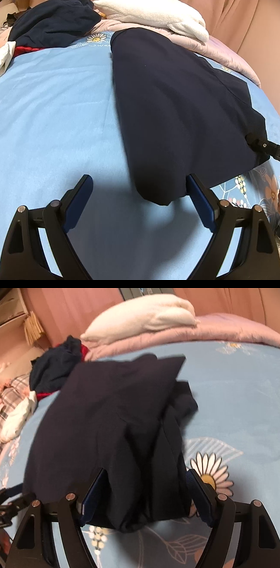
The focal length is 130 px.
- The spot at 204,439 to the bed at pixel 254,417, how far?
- Roughly 2.8 inches
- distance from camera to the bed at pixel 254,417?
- Roughly 4.2 inches
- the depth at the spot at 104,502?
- Roughly 3.4 inches
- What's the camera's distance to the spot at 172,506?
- Roughly 3.2 inches
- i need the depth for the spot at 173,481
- Roughly 3.4 inches
